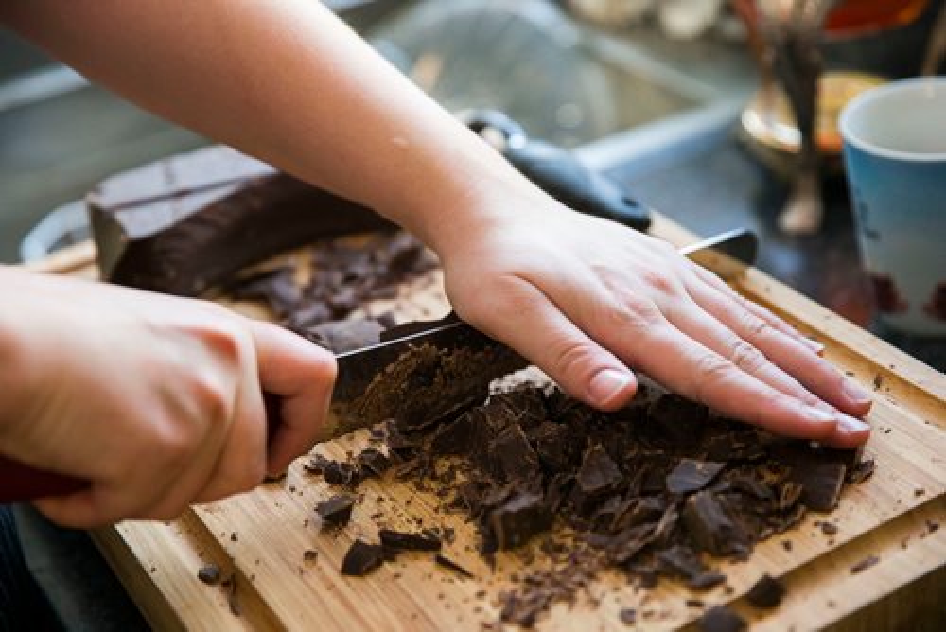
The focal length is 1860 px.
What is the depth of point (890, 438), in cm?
77.3
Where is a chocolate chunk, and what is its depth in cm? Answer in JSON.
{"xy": [519, 519], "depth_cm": 72.5}
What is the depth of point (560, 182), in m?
0.92
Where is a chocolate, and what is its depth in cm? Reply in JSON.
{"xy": [210, 218], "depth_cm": 95.8}
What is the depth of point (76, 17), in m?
0.85
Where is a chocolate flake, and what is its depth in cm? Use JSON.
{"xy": [409, 540], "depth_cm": 73.9}
